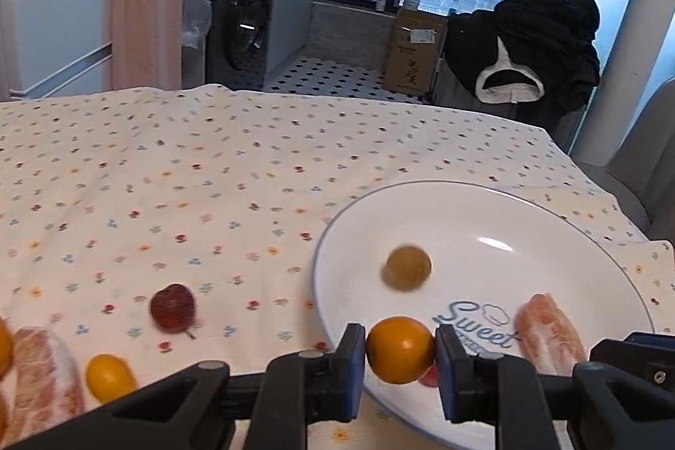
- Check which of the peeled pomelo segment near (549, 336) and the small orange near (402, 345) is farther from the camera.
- the peeled pomelo segment
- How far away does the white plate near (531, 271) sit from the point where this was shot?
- 0.312 metres
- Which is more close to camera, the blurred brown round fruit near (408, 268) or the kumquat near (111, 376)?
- the kumquat
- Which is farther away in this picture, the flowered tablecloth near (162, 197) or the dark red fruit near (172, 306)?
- the flowered tablecloth
